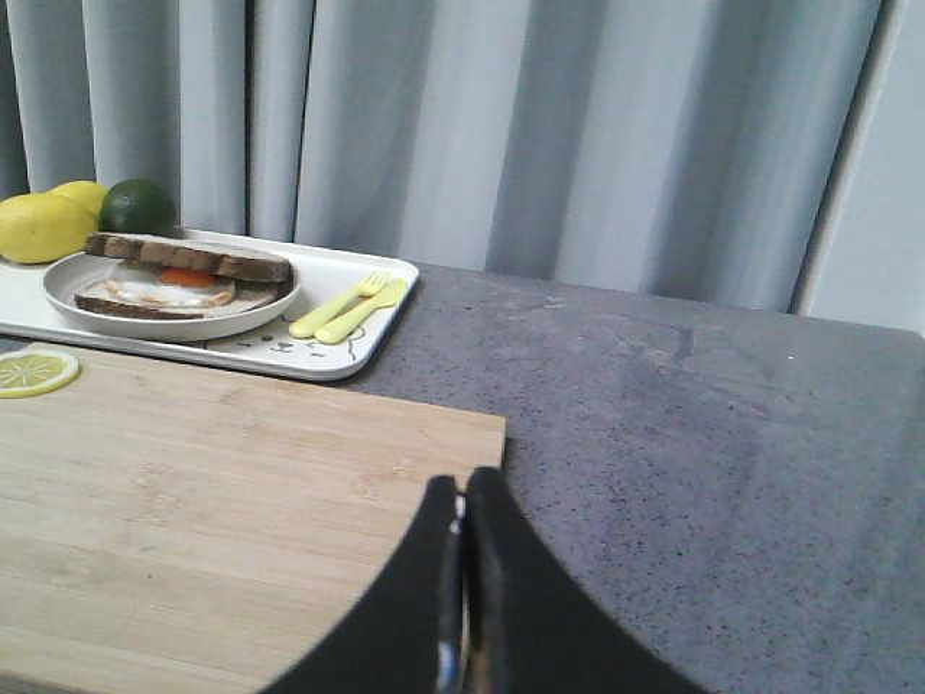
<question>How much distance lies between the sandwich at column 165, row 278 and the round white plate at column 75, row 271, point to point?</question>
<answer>about 0.090 meters</answer>
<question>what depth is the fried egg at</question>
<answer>about 0.562 meters</answer>
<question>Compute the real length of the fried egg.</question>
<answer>about 0.099 meters</answer>
